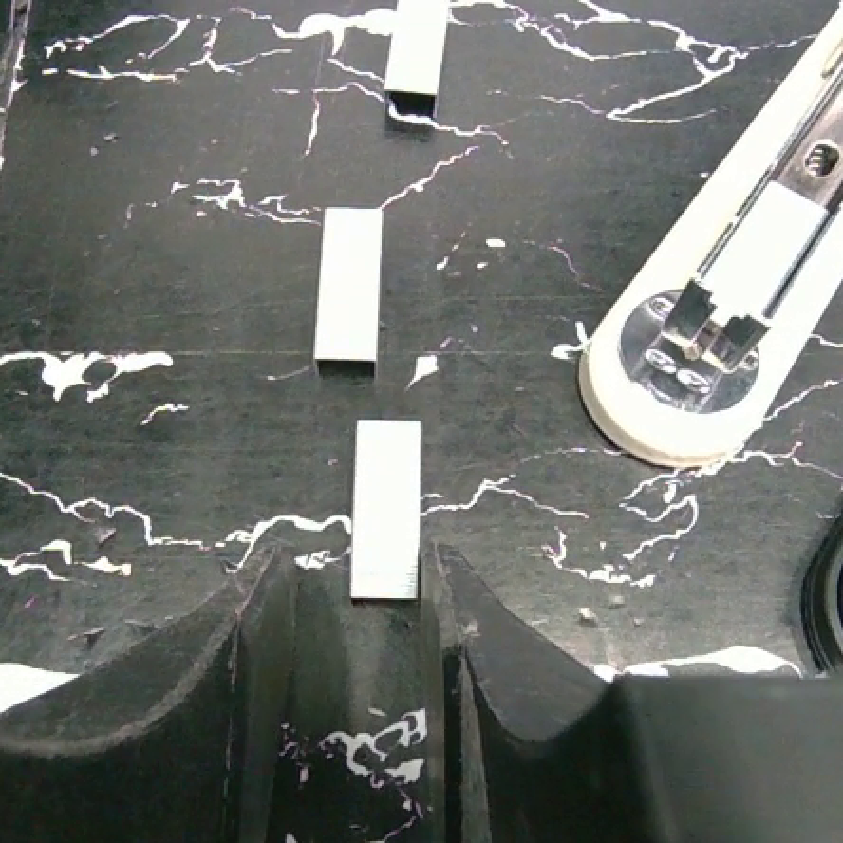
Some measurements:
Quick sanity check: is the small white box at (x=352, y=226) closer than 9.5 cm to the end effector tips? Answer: Yes
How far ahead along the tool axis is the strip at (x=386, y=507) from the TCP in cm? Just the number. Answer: 1.1
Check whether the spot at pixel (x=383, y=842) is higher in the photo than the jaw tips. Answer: No
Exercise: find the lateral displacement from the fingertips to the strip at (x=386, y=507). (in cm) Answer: 0.6 to the right
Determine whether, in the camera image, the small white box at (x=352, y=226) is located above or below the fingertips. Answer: Above
